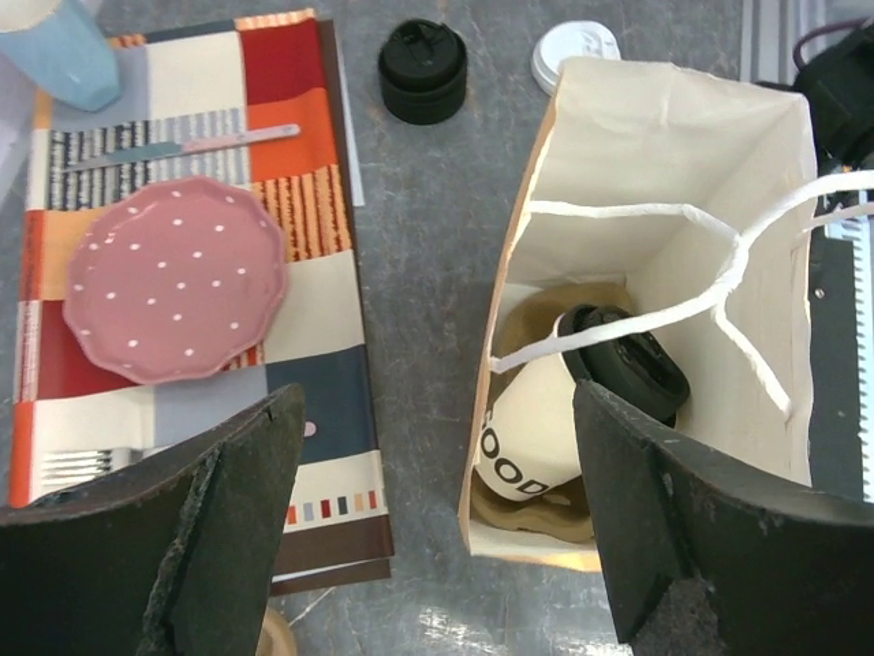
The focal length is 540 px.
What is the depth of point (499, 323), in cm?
48.3
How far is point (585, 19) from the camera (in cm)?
58.8
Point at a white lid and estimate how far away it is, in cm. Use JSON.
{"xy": [575, 37], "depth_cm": 55.2}
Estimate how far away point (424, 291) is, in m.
0.494
